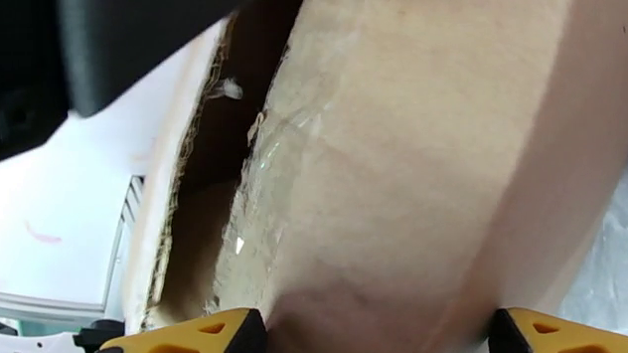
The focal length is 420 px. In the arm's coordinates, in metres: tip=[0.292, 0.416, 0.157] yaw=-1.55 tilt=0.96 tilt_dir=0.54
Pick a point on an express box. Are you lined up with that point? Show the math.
Express box: at (444, 115)
Going straight down, the gripper lands at: (385, 328)
Gap right in the picture ≈ 0.025 m
Gap up in the picture ≈ 0.042 m
Picture right, in the arm's axes = (cos(yaw), sin(yaw)) = (cos(-1.55), sin(-1.55)) = (0.021, -1.000)
Picture up, in the arm's axes = (-sin(yaw), cos(yaw)) = (1.000, 0.021)
Move = gap right · picture right + gap up · picture up = 0.025 · (0.021, -1.000) + 0.042 · (1.000, 0.021) = (0.043, -0.024) m
Target = tip + move = (0.292, 0.416) + (0.043, -0.024) = (0.335, 0.392) m
Length of the move = √(0.043² + (-0.024)²) = 0.049 m
Lined up (within 0.02 m)? 0.049 ≥ 0.02, so no
